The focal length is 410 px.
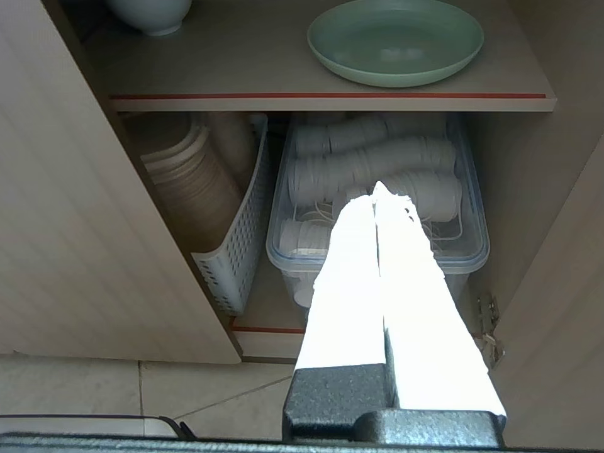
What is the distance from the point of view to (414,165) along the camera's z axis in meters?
0.66

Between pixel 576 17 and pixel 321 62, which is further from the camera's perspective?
pixel 321 62

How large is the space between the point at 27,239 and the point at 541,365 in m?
0.61

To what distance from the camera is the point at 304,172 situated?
26.40 inches

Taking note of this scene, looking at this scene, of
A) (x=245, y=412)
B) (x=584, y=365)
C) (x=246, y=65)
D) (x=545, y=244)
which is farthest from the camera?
(x=245, y=412)

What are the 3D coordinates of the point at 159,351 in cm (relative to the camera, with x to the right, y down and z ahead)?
(-24.1, 21.4, 71.6)

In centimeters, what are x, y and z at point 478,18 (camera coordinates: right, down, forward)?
(24.3, -28.7, 53.4)

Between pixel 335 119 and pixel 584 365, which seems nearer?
pixel 584 365

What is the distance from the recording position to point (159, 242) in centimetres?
46.5

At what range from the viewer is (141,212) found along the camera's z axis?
429 mm

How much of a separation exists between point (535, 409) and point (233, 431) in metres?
0.49

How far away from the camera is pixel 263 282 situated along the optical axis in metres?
0.78

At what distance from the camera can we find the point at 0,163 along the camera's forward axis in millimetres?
396

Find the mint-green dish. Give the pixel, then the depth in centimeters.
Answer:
[396,42], 51.0 centimeters

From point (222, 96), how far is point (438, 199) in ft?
1.19

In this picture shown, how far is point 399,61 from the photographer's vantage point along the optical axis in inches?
18.98

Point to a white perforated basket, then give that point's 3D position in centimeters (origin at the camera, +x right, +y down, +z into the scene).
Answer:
(233, 251), at (-10.6, 3.9, 65.3)

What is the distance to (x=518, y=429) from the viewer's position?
1.674 feet

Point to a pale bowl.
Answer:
(148,12)

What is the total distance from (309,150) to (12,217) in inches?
16.53
